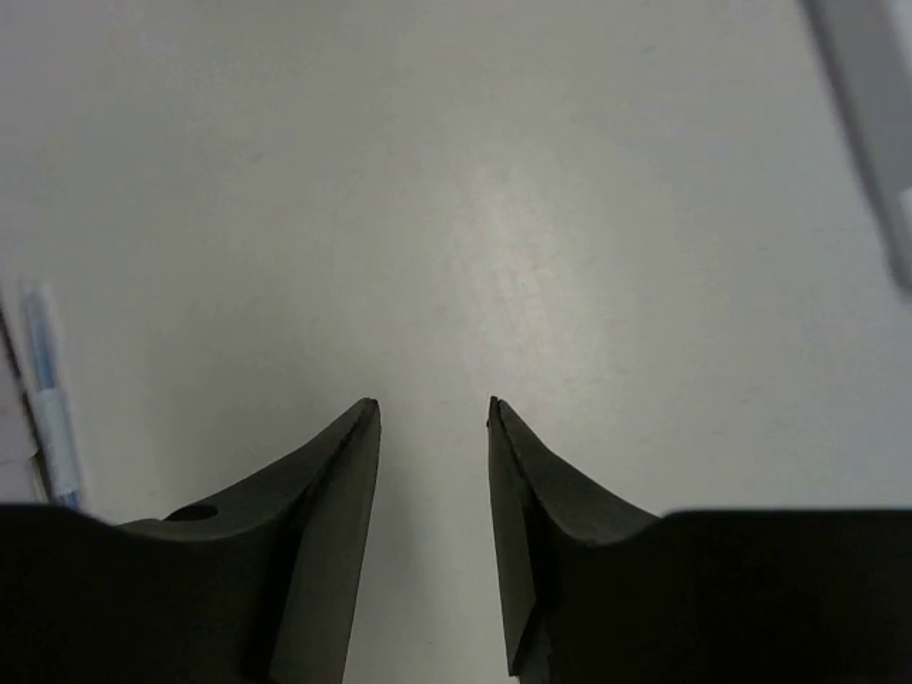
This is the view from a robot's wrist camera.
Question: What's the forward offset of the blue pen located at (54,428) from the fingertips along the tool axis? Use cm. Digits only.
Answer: 5.3

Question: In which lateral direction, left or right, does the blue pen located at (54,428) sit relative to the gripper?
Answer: left

